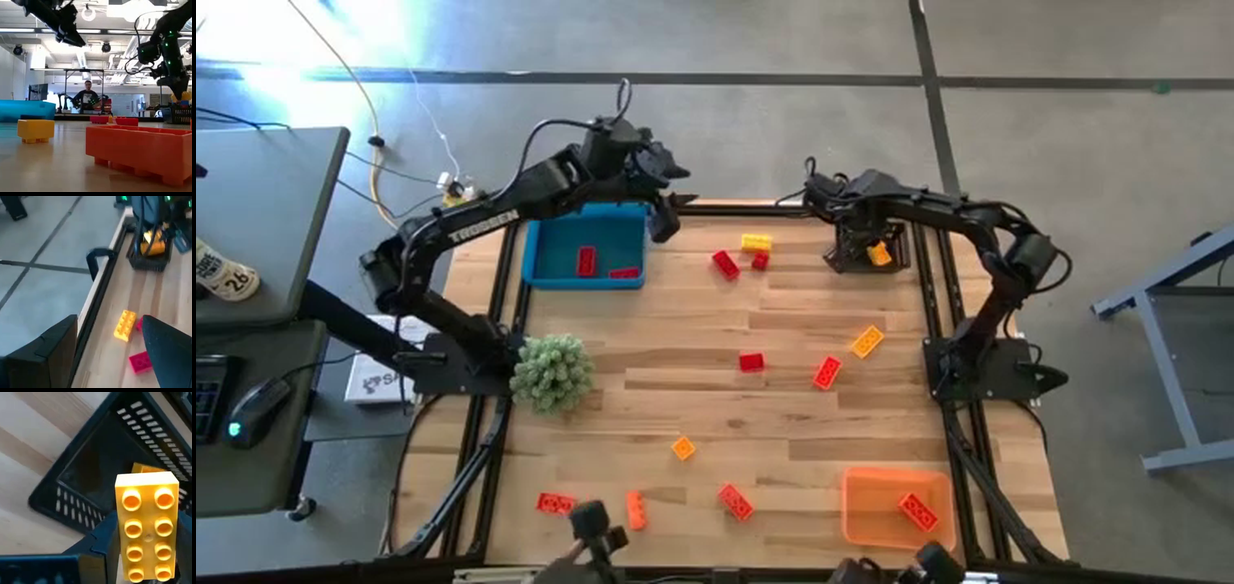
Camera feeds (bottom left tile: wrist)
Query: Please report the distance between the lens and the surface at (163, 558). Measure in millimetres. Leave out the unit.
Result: 89
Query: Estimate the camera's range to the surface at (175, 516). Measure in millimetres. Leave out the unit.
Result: 83
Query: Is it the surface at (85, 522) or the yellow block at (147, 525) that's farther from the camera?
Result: surface at (85, 522)
